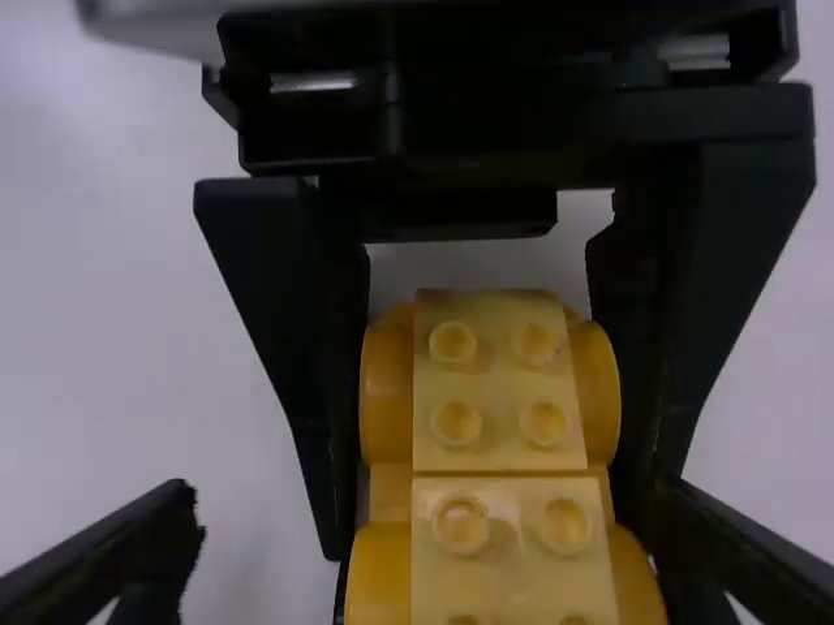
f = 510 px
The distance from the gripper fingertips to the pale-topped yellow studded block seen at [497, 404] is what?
23 mm
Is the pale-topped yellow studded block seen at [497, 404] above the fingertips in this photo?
yes
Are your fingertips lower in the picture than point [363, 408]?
yes
